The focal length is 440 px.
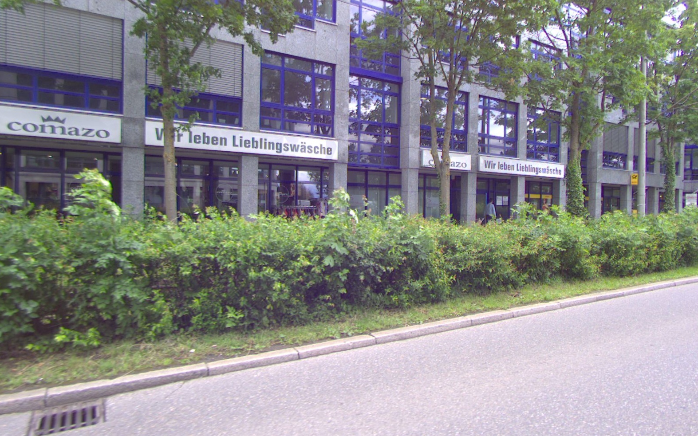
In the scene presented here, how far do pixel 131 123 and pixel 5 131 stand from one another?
310 centimetres

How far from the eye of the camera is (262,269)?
5005mm

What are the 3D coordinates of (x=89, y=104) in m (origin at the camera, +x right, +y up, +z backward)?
(-7.65, 3.22, -12.58)

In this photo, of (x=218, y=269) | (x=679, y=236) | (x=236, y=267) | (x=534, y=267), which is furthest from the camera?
(x=679, y=236)

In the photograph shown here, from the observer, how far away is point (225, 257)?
4.89 metres

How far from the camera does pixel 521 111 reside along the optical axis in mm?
23327

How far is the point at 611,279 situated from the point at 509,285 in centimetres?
280

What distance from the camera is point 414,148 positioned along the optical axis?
19.4m

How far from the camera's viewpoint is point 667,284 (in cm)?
901

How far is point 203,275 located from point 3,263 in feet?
6.02

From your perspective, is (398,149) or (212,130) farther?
(398,149)

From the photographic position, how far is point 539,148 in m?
24.6

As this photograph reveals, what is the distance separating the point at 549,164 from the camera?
80.4 feet

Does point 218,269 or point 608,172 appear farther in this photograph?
point 608,172

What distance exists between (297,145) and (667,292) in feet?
38.3

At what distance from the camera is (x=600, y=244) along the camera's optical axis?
31.8ft

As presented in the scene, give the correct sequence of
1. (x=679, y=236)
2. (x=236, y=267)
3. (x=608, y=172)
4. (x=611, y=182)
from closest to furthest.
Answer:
(x=236, y=267)
(x=679, y=236)
(x=608, y=172)
(x=611, y=182)

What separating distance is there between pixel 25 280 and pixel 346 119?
1518cm

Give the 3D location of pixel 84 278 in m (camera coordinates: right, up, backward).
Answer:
(-2.60, -0.57, -4.24)

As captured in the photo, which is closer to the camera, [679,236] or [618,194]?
[679,236]

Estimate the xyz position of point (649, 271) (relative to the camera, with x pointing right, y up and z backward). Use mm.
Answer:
(6755, -1144, -10062)

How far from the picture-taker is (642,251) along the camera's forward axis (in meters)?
10.3

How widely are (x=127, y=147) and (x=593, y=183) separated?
26197 mm
